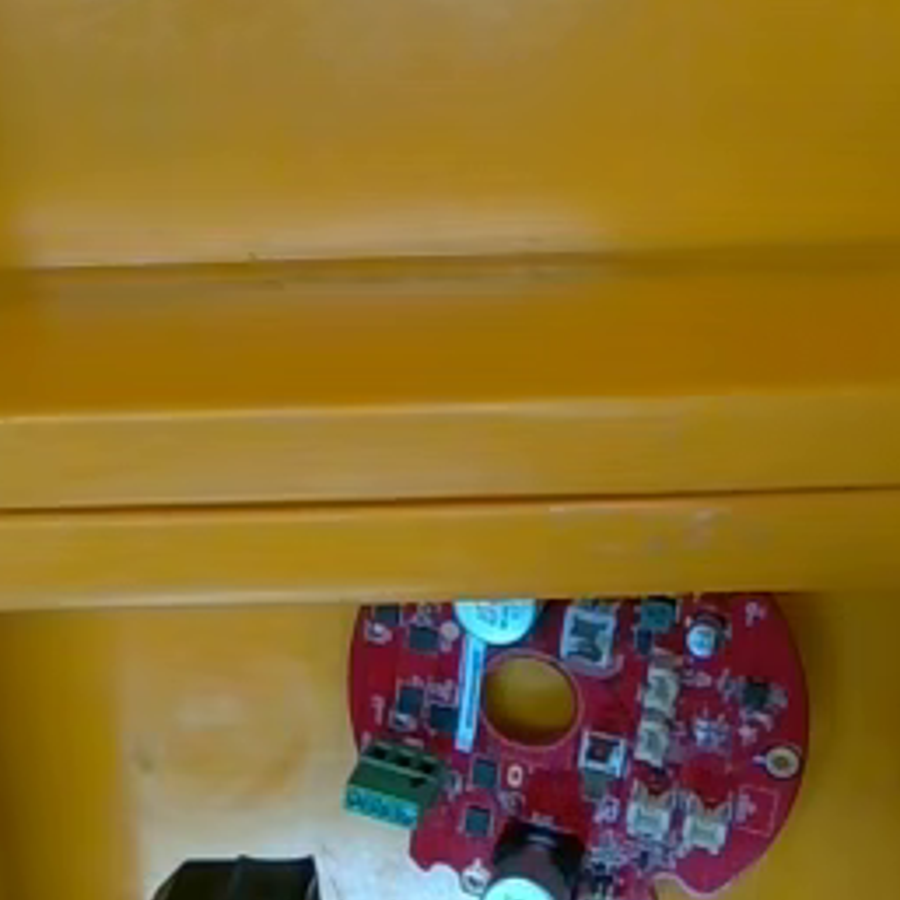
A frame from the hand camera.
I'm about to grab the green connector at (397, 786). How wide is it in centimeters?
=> Around 1.7 cm.
